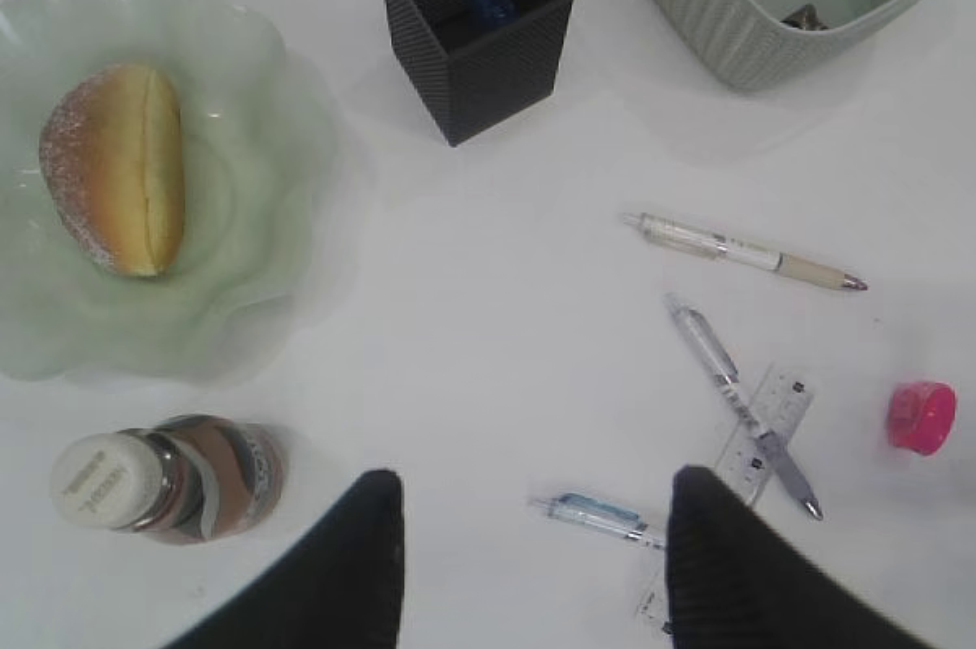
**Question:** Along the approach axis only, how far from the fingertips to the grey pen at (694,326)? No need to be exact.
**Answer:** 0.32 meters

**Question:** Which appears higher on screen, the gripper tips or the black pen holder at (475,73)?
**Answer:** the black pen holder at (475,73)

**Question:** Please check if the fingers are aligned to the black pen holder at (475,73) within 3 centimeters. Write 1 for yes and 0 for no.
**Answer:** 0

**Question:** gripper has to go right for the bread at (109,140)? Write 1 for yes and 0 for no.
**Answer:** 0

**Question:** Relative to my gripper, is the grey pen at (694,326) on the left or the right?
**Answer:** right

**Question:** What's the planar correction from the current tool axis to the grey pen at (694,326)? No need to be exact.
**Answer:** right 0.09 meters, then down 0.10 meters

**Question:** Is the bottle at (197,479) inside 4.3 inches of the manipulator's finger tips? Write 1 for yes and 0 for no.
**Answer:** 0

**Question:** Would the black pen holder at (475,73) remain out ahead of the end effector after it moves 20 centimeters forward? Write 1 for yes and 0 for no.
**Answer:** 1

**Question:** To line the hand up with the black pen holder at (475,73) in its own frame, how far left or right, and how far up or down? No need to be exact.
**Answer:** left 0.03 meters, then up 0.04 meters

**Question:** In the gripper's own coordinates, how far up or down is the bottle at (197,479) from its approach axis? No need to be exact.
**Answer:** down 0.10 meters

